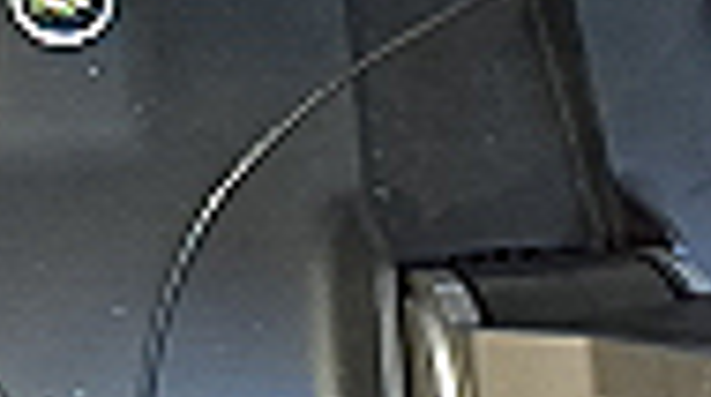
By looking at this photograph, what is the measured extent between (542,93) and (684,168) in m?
0.130

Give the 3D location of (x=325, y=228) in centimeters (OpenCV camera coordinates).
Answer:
(-1.8, 1.9, 43.8)

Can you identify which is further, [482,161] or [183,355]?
[482,161]

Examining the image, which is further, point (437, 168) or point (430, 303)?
point (437, 168)

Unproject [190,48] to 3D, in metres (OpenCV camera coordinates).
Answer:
(-0.106, -0.098, 0.447)

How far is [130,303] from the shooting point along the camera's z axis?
15.84 inches

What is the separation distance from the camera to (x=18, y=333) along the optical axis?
1.269 feet

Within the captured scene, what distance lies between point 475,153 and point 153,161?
231 mm

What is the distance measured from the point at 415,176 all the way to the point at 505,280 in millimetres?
136

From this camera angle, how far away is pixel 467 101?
52.5cm

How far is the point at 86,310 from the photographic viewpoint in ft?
1.300

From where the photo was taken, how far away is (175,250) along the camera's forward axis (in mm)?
414

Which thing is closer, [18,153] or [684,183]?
[18,153]

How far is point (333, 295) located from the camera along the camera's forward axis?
0.424 meters

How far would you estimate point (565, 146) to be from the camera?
1.741 ft

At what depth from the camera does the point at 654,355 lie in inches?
8.83

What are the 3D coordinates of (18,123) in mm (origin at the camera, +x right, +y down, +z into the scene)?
(-193, -44, 411)

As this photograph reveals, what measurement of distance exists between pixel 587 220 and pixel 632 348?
0.289m

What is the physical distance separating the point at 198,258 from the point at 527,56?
1.038 ft

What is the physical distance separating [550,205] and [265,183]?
221 millimetres

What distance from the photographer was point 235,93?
1.463ft
